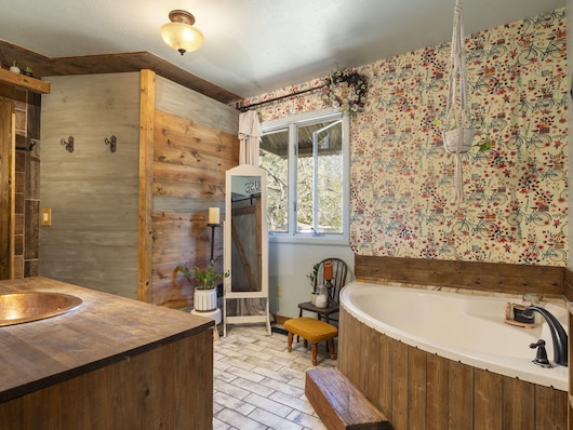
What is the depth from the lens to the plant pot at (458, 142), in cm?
196.3
